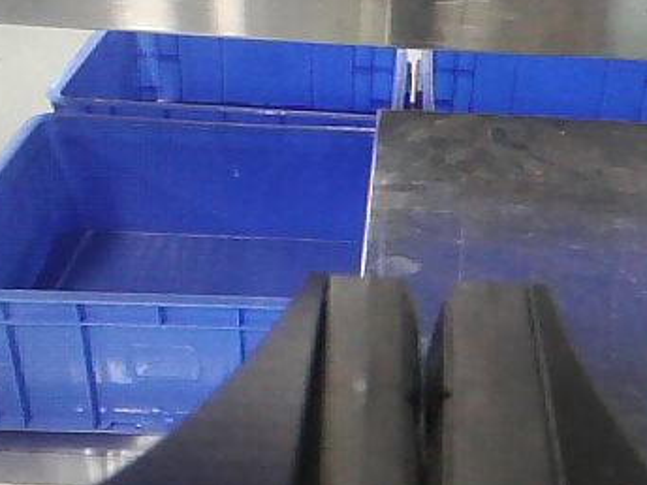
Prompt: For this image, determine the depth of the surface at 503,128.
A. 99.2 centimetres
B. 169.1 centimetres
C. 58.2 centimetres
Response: C.

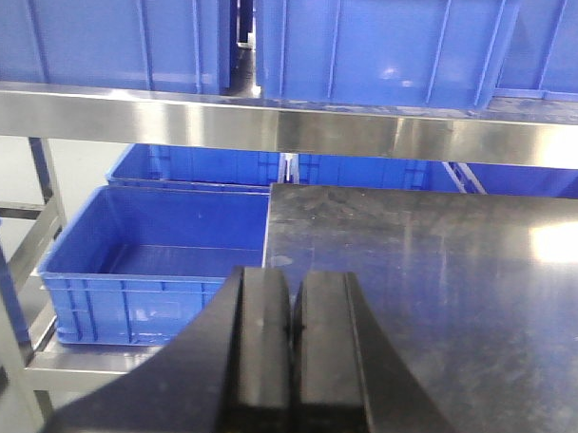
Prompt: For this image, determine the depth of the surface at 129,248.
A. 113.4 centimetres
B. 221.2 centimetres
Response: A.

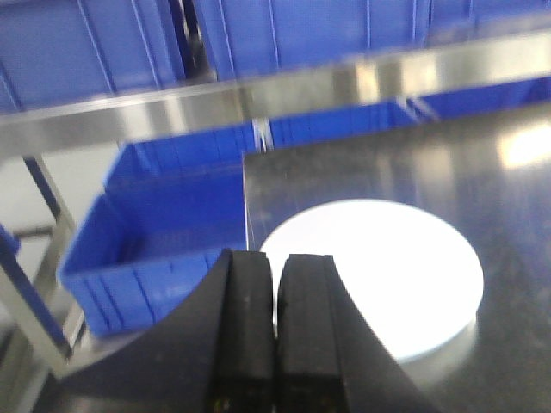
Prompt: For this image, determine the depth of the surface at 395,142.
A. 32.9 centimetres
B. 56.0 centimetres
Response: B.

